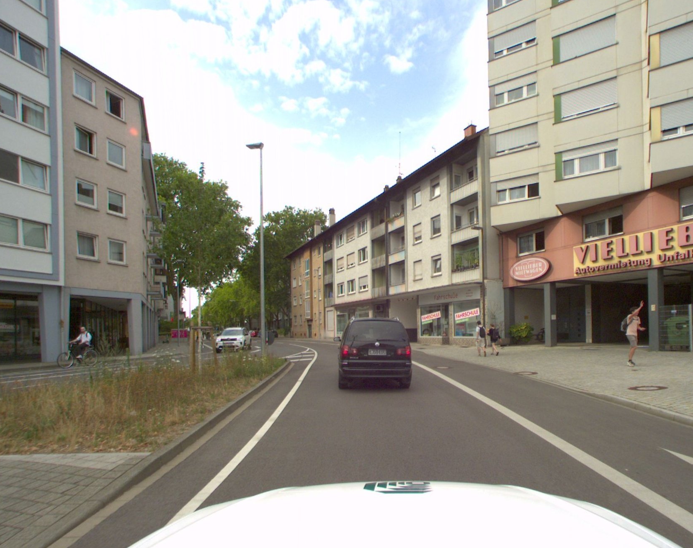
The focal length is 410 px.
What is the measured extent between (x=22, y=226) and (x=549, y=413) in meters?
23.7

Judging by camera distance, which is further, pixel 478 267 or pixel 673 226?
pixel 478 267

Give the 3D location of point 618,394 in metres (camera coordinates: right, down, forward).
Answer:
(5.88, 2.53, 7.91)

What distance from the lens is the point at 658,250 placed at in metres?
16.1

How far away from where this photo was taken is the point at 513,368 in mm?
13659

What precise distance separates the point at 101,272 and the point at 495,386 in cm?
2266

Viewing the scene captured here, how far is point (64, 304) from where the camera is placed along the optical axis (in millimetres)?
22282

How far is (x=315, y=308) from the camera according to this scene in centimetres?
5484

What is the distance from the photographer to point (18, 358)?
67.5 feet

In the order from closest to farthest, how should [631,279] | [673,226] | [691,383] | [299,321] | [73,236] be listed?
1. [691,383]
2. [673,226]
3. [631,279]
4. [73,236]
5. [299,321]

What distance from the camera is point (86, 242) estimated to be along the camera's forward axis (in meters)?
24.3

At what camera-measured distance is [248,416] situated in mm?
6472

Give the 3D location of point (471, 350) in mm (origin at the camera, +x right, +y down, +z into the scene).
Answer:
(6986, 4164, 21598)

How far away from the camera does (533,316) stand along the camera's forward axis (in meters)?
25.2

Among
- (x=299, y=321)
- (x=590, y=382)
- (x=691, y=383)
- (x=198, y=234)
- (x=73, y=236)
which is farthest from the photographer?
(x=299, y=321)

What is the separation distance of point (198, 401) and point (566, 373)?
34.3 feet

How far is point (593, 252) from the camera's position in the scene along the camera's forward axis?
18.7m

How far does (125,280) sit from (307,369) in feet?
55.8

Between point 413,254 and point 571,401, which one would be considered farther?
point 413,254

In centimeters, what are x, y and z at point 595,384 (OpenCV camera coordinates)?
(636, 275, 946)

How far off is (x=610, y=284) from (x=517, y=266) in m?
5.95

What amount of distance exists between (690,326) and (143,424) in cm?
1900
